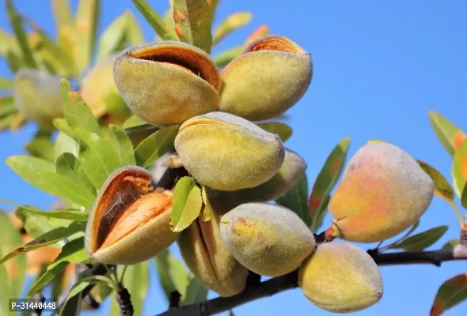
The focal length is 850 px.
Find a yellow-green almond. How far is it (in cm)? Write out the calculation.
Location: (228, 152)
Opposite edges: (175, 140), (282, 163)
Apparent size = sqrt((282 - 175)^2 + (163 - 140)^2) = 109 px
Real size: about 3.8 cm
Distance from the camera = focal length * real size / apparent size = 850 * 3.8 / 109 = 29.6 cm
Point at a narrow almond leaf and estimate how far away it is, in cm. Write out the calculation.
Location: (49, 179)
Opposite edges: (8, 157), (93, 202)
Apparent size = sqrt((93 - 8)^2 + (202 - 157)^2) = 96 px
Real size: about 3.9 cm
Distance from the camera = focal length * real size / apparent size = 850 * 3.9 / 96 = 34.5 cm
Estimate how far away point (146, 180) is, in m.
0.320
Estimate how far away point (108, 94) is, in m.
0.394
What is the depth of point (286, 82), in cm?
31.8
